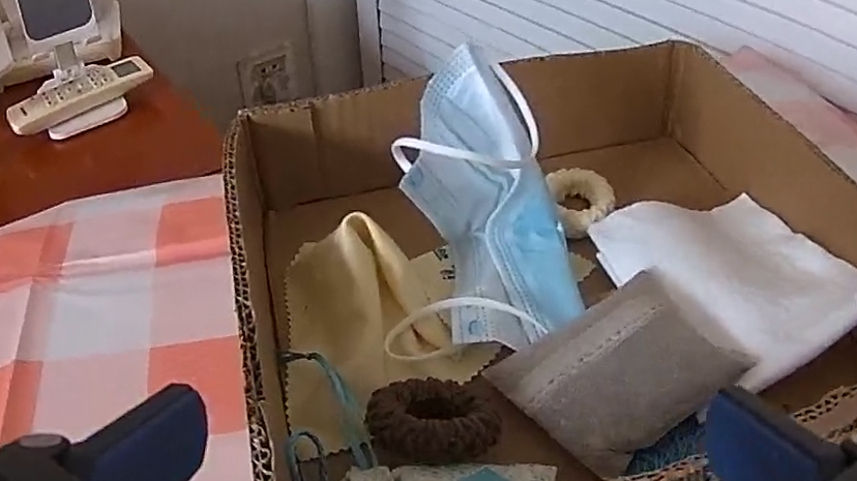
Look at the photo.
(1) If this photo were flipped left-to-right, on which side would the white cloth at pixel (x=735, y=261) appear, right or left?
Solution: Left
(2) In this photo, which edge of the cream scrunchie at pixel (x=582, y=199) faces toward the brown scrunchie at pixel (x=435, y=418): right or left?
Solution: Left
